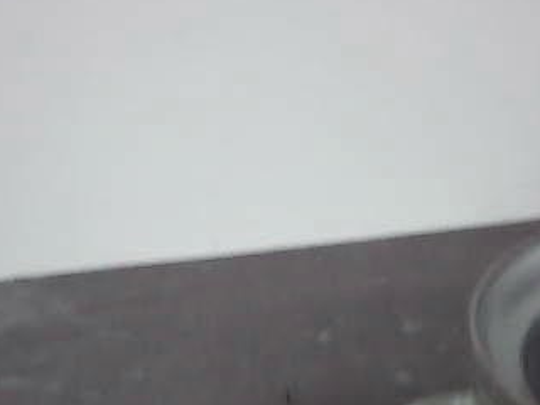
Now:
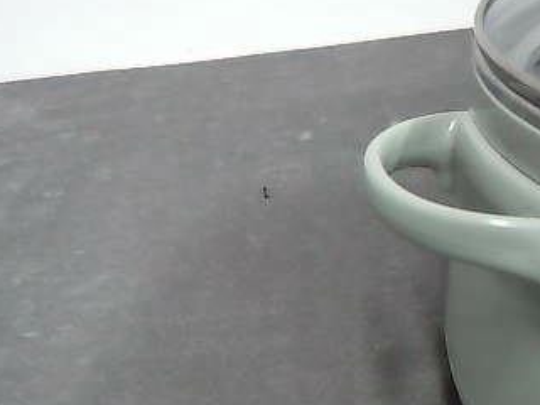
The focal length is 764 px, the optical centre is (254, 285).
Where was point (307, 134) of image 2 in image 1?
[326, 334]
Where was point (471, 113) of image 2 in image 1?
[473, 397]
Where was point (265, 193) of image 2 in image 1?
[288, 397]
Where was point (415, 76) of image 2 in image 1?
[425, 277]
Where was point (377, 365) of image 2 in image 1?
out of view
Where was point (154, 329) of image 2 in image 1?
out of view
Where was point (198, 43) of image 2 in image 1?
[223, 239]
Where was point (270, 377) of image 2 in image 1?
out of view
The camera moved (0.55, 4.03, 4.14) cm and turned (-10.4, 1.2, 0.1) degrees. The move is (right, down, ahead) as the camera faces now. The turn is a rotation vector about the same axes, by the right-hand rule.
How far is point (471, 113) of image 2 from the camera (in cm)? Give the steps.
Same point in image 1: (473, 397)
Lens distortion: small
With the camera's turn undone = (473, 397) rotated by (10.4, -1.2, -0.1) degrees = (454, 257)
Disparity in y = 257 - 113 = 144 px
Pixels from centre = 257 - 285 = -28 px
Depth = (focal length * move down - pixels from centre * move ahead) / disparity = (764 * 4.03 - (-28) * 4.14) / 144 = (3078.92 - (-115.92)) / 144 = 3194.84 / 144 = 22.2 cm
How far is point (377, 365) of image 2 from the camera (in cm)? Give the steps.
Same point in image 1: out of view, so can't triangulate
Depth ≈ 32.8 cm
